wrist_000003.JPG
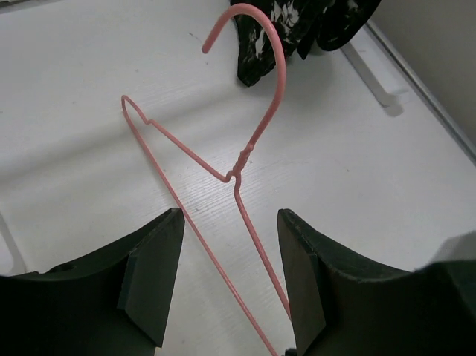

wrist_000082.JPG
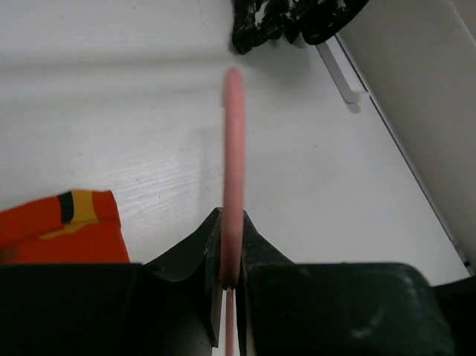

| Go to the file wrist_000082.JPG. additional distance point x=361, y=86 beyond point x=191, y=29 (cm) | 9 |
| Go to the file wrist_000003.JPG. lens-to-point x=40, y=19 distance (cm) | 37 |
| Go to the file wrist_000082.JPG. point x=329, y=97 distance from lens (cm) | 46 |
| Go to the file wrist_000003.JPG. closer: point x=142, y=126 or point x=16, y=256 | point x=16, y=256 |
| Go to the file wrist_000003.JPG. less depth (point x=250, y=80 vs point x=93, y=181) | point x=93, y=181 |
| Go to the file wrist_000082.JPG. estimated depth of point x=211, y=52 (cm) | 39 |
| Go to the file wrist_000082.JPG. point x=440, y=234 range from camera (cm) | 46 |
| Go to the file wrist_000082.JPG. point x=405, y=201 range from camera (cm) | 45 |
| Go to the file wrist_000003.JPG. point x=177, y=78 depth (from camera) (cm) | 37 |
